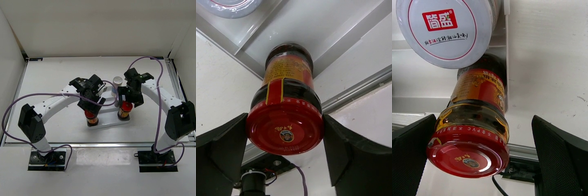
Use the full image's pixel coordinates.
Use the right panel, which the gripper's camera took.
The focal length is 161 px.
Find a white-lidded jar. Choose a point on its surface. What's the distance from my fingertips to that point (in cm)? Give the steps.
Where the fingertips would meet: pixel (483, 118), depth: about 14.9 cm
White-lidded jar: pixel (447, 30), depth: about 10.3 cm
Forward = object depth - fingertip depth = 10.3 - 14.9 = -4.6 cm
Right of the fingertips: about -2.1 cm
Down from the fingertips: about -6.2 cm
Straight-line distance = sqrt(forward^2 + right^2 + down^2) = sqrt((-4.6)^2 + (-2.1)^2 + (-6.2)^2) = 8.0 cm
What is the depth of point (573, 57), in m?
0.202
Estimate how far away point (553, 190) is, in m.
0.098
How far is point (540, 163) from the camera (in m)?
0.124
